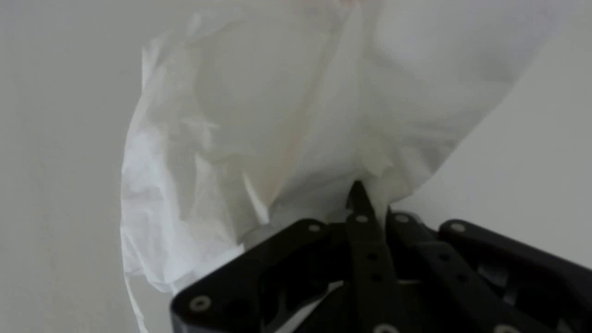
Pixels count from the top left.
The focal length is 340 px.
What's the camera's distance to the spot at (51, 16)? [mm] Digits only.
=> 201
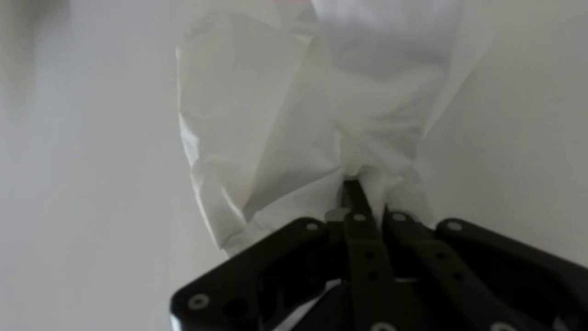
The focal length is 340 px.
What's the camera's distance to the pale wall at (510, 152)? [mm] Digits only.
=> 148
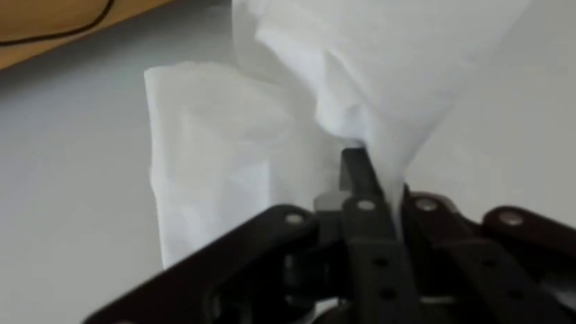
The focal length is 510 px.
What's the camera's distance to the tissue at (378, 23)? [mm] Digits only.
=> 157
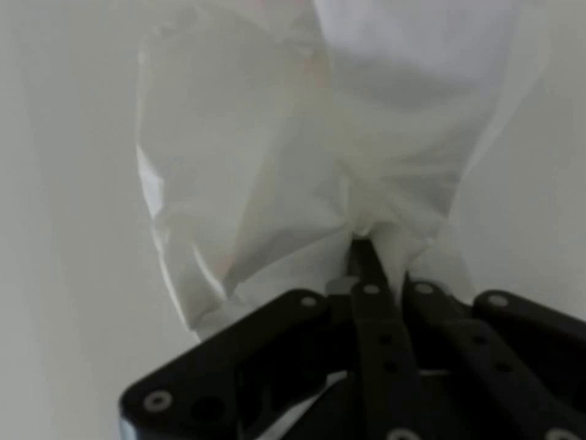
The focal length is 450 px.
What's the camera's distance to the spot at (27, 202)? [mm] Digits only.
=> 230
